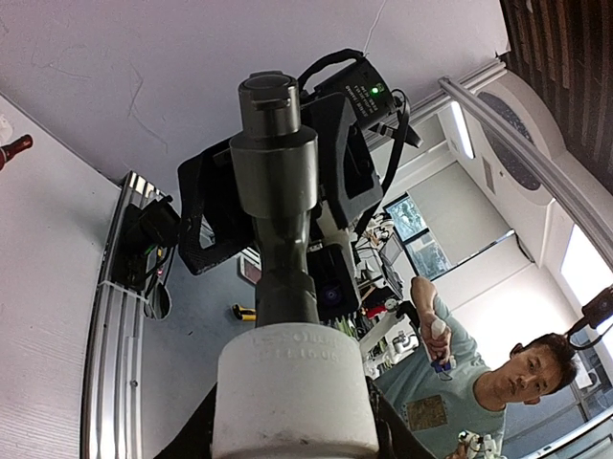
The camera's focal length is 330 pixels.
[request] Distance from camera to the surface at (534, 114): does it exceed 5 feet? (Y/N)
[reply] Y
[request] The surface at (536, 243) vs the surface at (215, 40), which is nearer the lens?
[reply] the surface at (215, 40)
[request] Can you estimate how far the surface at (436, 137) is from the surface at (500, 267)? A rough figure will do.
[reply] 9 feet
